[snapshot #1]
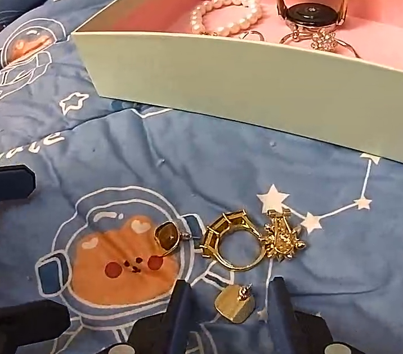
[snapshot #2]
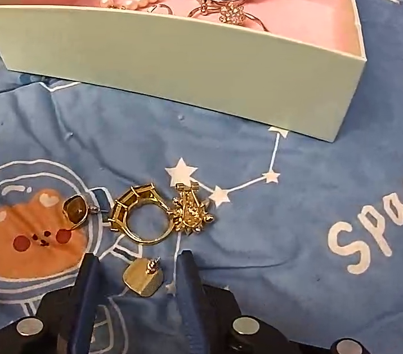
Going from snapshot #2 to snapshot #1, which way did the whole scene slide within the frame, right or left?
Right
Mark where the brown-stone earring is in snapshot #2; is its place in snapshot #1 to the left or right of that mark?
Right
